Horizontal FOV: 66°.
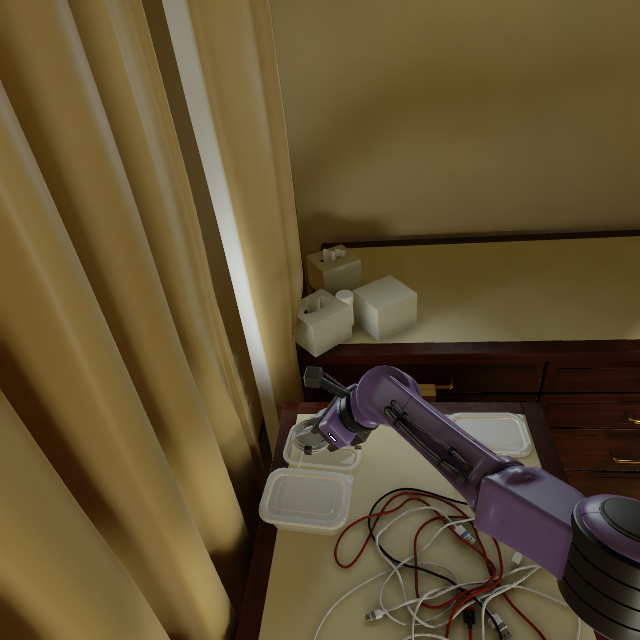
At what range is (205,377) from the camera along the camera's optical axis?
757mm

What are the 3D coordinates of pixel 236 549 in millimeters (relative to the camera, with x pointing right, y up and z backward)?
(-137, -377, -807)

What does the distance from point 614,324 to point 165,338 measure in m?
1.013

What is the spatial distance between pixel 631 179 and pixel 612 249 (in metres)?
0.219

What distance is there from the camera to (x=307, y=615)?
682 millimetres

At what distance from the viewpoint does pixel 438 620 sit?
0.661m

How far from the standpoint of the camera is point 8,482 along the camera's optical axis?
1.051 ft

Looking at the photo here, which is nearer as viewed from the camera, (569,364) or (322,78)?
(569,364)

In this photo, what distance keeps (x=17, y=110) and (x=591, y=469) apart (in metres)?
1.419

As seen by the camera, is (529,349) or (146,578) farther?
(529,349)

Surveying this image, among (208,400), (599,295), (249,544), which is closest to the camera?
(208,400)

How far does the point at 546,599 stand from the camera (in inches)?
26.33

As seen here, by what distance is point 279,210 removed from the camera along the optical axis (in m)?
0.922

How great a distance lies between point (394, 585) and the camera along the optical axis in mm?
703

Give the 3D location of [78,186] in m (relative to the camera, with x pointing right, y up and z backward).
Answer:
(-0.210, 0.116, -0.428)

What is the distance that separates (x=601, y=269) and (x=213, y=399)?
107.7 cm

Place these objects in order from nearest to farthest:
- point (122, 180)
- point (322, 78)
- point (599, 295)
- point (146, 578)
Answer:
point (122, 180) < point (146, 578) < point (599, 295) < point (322, 78)

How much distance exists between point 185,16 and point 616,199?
1.303m

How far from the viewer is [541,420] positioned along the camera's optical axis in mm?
915

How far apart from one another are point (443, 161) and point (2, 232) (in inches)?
51.16

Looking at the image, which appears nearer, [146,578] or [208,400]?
[146,578]

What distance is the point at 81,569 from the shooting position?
1.276 feet

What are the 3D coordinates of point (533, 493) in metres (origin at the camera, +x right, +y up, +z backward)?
(0.193, -0.157, -0.444)
